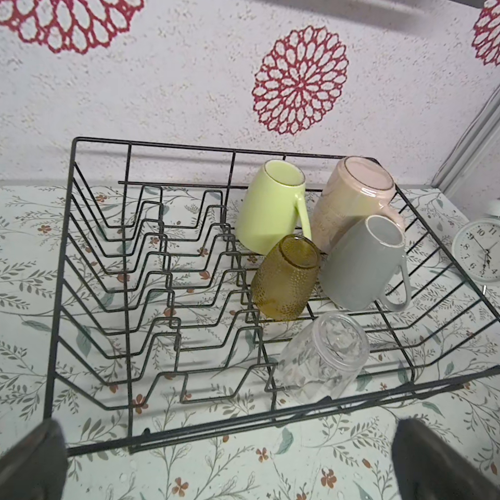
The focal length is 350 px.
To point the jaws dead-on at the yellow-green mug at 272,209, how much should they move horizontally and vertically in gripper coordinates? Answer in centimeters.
Go 5.3 centimeters to the right and 8.0 centimeters down.
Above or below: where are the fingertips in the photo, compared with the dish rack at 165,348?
In the photo, the fingertips are below the dish rack at 165,348.
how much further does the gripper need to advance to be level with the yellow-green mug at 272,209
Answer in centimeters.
About 35.4 centimeters along the axis.
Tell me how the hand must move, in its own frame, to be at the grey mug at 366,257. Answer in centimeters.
The fingertips will meet the grey mug at 366,257 after a gripper-frame move of 16.4 centimeters to the right, 11.9 centimeters down and 30.6 centimeters forward.
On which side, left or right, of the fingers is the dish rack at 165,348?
My answer: left.
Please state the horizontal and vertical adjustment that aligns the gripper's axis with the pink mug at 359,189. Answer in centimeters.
In the gripper's frame, pointing the fingers straight at the pink mug at 359,189 calls for a shift of 16.7 centimeters to the right and 6.0 centimeters down.
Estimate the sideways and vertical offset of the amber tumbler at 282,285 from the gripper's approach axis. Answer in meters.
The sideways and vertical offset from the gripper's axis to the amber tumbler at 282,285 is 0.059 meters to the right and 0.134 meters down.
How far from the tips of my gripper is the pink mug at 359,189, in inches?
roughly 16.1 inches
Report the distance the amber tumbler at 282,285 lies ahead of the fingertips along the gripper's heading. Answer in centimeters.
27.2 centimeters in the pointing direction.
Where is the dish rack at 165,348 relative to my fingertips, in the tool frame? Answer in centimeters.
The TCP reaches the dish rack at 165,348 after a tool-frame translation of 7.4 centimeters to the left, 19.2 centimeters down and 24.3 centimeters forward.
